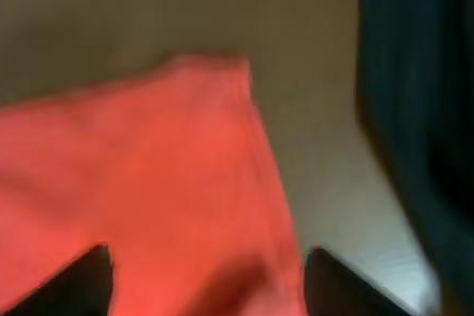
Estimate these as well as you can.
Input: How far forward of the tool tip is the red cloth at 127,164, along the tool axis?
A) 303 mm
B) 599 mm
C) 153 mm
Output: C
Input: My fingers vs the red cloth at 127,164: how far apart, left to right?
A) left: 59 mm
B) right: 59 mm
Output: A
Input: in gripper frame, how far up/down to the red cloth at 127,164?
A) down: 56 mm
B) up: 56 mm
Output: A
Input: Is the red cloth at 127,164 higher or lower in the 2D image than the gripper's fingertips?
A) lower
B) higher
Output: B
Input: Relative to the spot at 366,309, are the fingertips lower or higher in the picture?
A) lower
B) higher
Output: B
